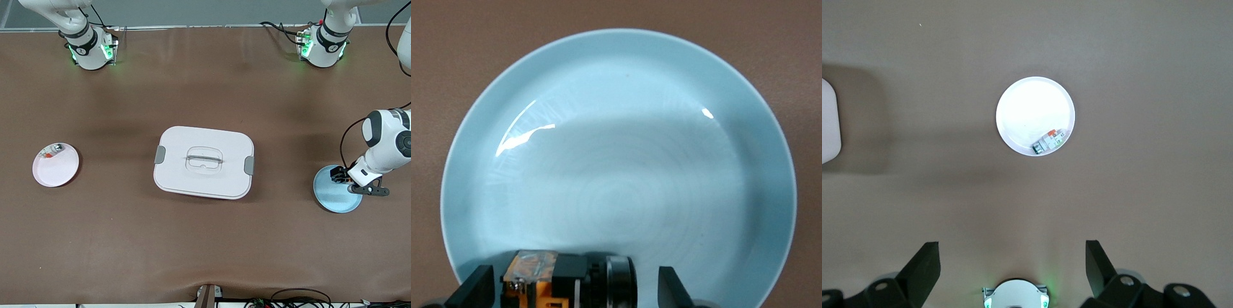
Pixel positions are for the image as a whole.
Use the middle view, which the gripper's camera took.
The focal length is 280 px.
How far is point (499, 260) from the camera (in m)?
0.158
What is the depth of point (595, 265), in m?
0.149
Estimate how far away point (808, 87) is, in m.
0.161
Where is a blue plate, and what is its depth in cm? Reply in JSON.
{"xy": [621, 93], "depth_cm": 15.0}
